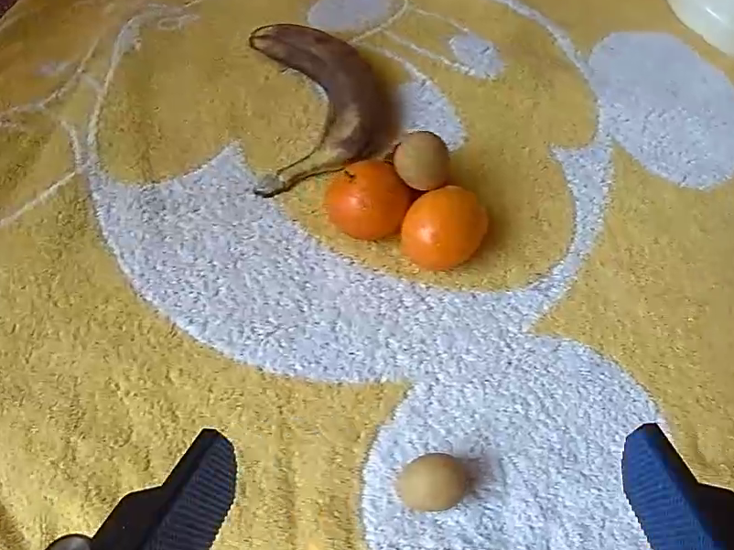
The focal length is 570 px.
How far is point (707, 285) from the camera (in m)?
0.304
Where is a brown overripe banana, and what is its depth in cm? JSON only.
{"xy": [360, 116], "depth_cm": 29.8}
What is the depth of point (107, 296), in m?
0.257
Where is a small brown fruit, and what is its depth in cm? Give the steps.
Position in the image: (421, 157)
Edges: (420, 131), (420, 190)
Span in pixels = 190 − 131 = 59 px
Real span ≈ 2.9 cm
Depth = focal length × real span ÷ span in pixels = 570 × 2.9 ÷ 59 = 28.0 cm
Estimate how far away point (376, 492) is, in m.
0.235
